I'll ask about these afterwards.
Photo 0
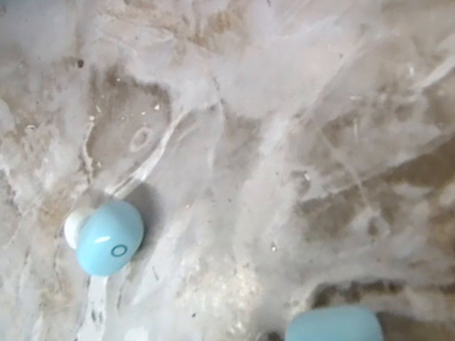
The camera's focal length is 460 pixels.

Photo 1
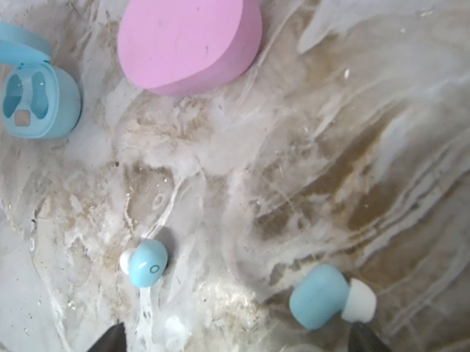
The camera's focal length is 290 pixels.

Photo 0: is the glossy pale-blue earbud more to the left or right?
Left
